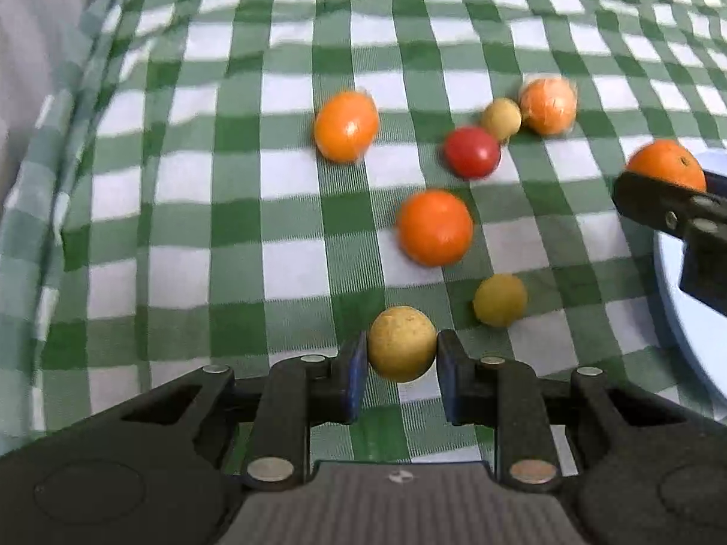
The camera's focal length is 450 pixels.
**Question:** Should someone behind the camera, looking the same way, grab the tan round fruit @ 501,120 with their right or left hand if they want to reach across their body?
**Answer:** left

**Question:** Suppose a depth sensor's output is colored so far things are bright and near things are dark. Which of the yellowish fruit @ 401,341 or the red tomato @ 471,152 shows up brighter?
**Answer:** the red tomato

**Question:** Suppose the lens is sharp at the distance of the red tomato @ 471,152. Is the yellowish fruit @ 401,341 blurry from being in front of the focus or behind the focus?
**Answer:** in front of the focus

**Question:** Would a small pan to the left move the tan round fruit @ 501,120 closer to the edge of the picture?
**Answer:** yes

